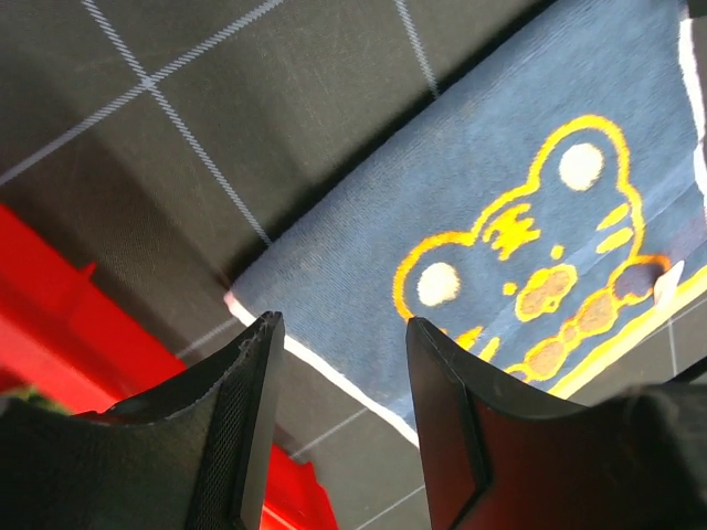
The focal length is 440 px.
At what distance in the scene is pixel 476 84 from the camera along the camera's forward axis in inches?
7.97

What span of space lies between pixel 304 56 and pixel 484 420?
0.538ft

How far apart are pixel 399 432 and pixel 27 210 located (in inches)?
9.86

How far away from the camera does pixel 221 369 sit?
3.63 inches

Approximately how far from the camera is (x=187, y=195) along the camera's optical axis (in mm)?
190

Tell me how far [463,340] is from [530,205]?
0.089 meters

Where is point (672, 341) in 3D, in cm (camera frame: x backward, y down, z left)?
(-35.1, 6.1, -26.0)

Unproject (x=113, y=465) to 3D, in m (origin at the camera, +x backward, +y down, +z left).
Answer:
(-0.047, 0.022, 0.026)

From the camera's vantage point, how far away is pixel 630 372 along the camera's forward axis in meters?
0.353

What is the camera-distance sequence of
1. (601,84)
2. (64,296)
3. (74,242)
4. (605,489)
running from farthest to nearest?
(601,84)
(74,242)
(64,296)
(605,489)

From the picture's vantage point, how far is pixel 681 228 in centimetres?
27.7

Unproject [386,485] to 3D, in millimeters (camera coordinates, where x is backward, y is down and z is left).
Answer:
(-325, 164, -24)

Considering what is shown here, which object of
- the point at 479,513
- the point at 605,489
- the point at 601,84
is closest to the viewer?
the point at 605,489

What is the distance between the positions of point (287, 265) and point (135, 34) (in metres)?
0.113

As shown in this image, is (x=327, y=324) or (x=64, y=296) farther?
(x=327, y=324)

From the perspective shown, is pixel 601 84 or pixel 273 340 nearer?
pixel 273 340

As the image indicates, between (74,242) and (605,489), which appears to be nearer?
(605,489)

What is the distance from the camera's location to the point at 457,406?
0.079 metres

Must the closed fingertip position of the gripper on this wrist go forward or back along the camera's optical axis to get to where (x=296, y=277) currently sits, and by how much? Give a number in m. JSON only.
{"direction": "forward", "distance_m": 0.071}

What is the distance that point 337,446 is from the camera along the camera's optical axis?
29.0 cm

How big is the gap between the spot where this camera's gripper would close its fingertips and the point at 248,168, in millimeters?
88

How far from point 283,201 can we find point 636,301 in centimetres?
25.2

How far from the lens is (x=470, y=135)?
0.213 meters

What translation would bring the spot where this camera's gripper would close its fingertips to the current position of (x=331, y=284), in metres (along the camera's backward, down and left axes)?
(-0.080, -0.009, 0.009)

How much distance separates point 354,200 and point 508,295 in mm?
119

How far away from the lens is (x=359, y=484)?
315 millimetres

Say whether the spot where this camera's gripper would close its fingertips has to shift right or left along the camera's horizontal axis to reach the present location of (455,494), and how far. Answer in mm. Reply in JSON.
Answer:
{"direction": "right", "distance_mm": 22}
